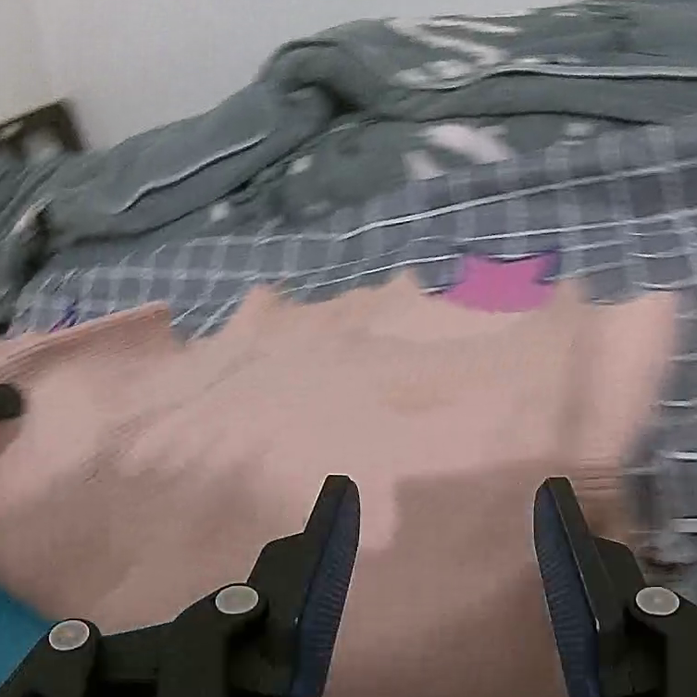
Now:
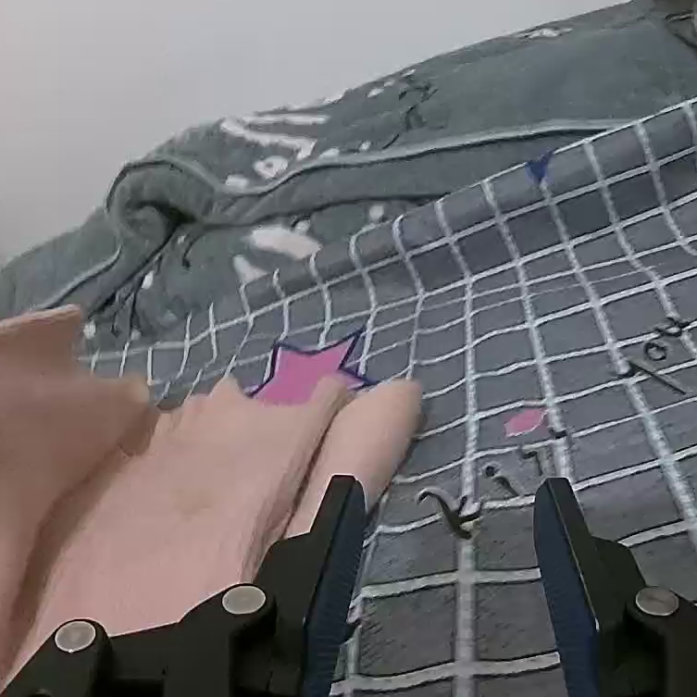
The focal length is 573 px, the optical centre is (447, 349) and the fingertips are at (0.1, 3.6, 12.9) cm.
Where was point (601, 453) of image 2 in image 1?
out of view
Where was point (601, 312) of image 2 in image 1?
out of view
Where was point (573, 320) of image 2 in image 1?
out of view
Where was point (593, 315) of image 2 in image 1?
out of view
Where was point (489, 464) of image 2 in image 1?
out of view
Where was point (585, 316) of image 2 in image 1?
out of view
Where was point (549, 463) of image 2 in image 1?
out of view
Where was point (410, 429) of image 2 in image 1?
[674, 349]
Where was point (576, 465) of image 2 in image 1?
out of view
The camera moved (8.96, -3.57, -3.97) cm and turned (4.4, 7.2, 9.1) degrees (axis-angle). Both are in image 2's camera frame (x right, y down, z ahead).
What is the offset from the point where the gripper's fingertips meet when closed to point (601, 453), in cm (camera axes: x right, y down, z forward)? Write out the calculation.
In image 1: out of view, so can't triangulate
Estimated depth ≈ 24.1 cm
Right of the camera ≈ 6.7 cm
Down from the camera ≈ 4.5 cm
Offset = (right, down, depth) - fingertips = (6.7, 4.5, 24.1) - (0.1, 3.6, 12.9) = (6.6, 0.9, 11.2) cm
Between the fingers? no
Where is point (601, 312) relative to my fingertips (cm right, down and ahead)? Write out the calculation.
In image 1: out of view, so can't triangulate
Estimated depth ≈ 35.1 cm
Right of the camera ≈ 9.7 cm
Down from the camera ≈ -2.3 cm
Offset = (right, down, depth) - fingertips = (9.7, -2.3, 35.1) - (0.1, 3.6, 12.9) = (9.6, -5.9, 22.2) cm
Between the fingers? no
